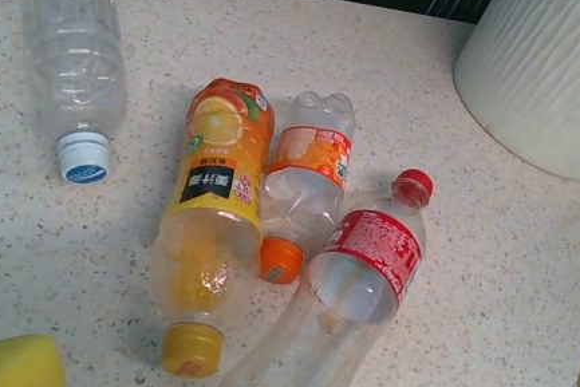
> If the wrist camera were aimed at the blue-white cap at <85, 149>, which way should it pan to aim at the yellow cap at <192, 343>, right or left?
right
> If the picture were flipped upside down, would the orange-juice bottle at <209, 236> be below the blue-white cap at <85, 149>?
no
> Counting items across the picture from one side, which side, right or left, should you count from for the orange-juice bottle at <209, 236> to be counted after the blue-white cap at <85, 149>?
left
